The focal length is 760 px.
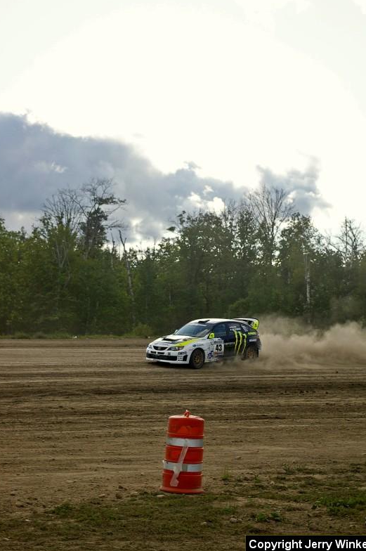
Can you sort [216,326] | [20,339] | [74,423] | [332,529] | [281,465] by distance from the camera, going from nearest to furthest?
[332,529] → [281,465] → [74,423] → [216,326] → [20,339]

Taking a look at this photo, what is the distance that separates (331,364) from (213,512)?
72.3 ft

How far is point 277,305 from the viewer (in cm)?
6103

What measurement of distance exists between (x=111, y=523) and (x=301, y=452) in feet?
17.1

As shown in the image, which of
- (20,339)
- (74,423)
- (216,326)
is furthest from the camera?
(20,339)

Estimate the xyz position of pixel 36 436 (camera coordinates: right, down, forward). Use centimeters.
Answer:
(-254, 279, 1324)

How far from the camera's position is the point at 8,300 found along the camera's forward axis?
5476 centimetres

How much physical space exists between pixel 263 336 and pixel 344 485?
76.3 ft

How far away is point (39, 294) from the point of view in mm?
57867

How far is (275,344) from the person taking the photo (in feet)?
106

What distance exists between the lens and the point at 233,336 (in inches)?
1065

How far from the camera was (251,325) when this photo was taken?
28.7 metres

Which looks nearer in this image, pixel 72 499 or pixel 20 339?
pixel 72 499

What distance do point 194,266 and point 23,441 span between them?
5434 cm

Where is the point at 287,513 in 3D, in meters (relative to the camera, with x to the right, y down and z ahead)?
(1.20, 2.72, 8.75)

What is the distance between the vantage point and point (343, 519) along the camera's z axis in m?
8.50

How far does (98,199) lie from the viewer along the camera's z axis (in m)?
70.3

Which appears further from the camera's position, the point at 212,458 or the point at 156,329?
the point at 156,329

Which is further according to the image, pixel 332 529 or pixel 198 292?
pixel 198 292

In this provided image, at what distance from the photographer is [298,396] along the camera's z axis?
19714 mm

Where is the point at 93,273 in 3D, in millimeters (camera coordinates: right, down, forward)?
(-7153, -140, 60476)

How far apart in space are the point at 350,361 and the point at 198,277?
119ft

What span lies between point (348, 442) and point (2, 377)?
11477mm
